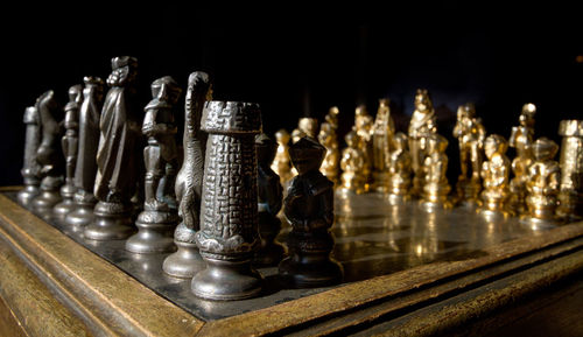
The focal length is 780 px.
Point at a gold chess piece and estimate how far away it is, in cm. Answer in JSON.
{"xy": [521, 156], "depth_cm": 51.7}
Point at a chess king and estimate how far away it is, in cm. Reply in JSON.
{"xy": [117, 154], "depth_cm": 39.9}
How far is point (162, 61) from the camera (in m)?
0.69
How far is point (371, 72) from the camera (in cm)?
77.5
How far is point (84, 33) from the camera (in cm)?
65.9
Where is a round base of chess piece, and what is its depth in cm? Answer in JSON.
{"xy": [226, 279], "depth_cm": 32.0}
